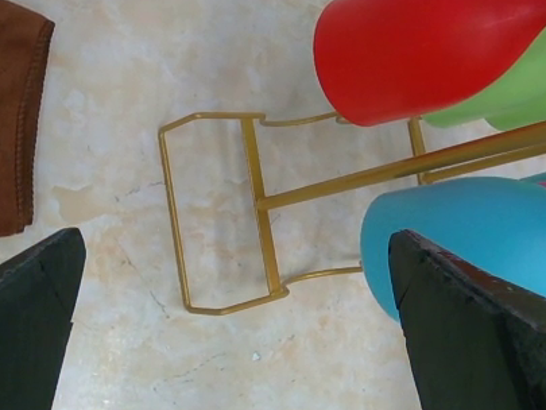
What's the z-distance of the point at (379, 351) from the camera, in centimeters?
Depth: 55.9 centimeters.
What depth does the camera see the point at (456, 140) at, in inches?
27.7 inches or so.
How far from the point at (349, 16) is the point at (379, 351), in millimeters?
Just about 377 millimeters.
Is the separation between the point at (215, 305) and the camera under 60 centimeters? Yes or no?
Yes
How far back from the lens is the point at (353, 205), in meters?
Depth: 0.564 meters.
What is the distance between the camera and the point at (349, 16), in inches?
Roughly 11.4 inches.
